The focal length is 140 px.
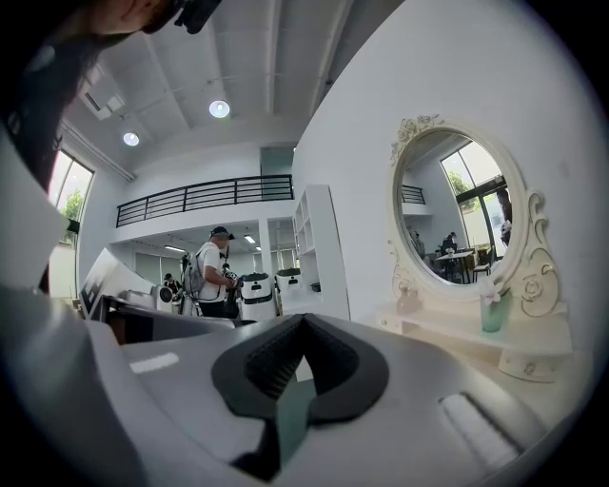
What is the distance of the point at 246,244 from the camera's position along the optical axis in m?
5.224

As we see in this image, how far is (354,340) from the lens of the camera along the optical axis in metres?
0.064

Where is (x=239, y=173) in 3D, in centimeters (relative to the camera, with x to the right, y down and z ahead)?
(-193.6, -202.9, 379.4)

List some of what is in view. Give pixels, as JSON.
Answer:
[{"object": "translucent green vase", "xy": [492, 309]}]

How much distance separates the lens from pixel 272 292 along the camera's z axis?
2.619 m

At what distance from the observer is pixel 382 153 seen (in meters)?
0.613

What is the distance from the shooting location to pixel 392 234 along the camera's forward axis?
617 millimetres

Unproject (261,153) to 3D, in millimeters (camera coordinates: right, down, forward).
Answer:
(-1415, -2874, 4121)

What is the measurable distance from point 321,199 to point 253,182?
10.238 ft

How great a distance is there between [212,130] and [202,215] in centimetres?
307.8

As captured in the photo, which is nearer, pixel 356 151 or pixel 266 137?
pixel 356 151

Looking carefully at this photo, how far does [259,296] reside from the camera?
2.272 meters

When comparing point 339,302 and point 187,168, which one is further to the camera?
point 187,168

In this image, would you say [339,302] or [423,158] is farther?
[339,302]

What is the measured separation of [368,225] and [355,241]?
214 mm

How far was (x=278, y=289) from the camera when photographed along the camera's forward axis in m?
2.576

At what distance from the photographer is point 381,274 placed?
0.756 m

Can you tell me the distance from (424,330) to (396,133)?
801 millimetres
